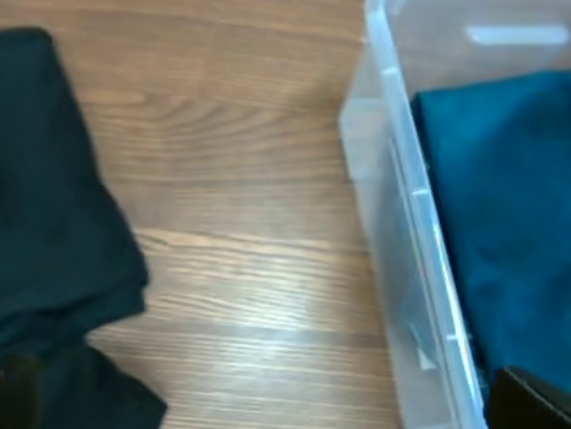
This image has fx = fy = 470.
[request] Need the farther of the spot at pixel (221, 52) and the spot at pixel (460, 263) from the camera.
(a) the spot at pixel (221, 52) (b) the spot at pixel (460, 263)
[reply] (a)
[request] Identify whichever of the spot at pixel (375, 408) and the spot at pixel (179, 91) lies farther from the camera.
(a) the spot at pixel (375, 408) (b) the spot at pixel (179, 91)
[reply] (b)
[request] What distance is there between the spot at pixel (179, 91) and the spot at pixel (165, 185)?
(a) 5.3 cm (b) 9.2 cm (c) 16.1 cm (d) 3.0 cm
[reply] (b)
